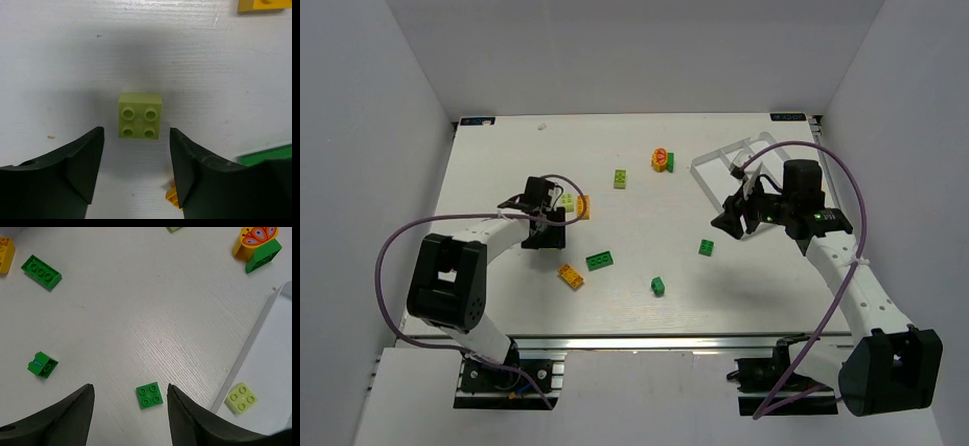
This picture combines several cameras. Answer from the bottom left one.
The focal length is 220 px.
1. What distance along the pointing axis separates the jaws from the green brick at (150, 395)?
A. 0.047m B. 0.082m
B
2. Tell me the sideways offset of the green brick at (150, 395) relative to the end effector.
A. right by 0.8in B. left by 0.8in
A
